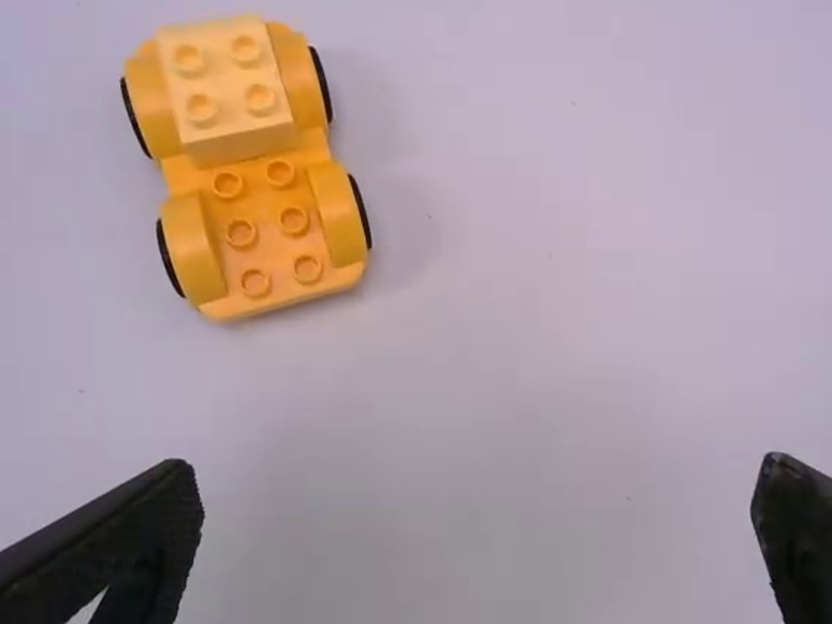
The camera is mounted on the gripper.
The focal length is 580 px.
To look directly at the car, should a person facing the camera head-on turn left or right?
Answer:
right
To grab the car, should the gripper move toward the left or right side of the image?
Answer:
left
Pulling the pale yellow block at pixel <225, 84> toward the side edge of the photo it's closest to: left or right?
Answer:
left
